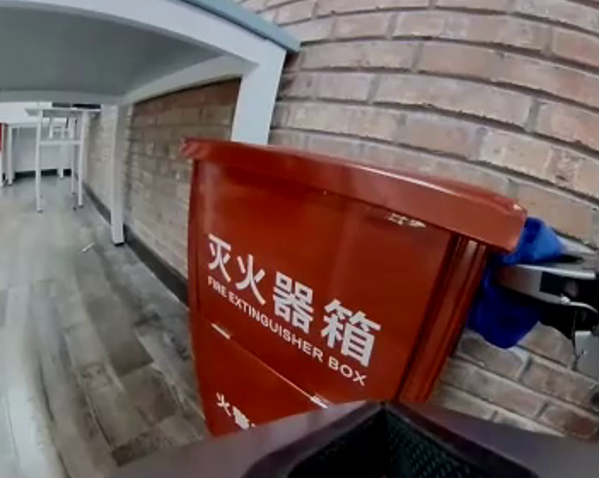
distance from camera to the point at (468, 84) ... 29.2 centimeters
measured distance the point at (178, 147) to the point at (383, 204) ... 87.9 centimeters
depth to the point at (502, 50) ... 25.2 centimeters
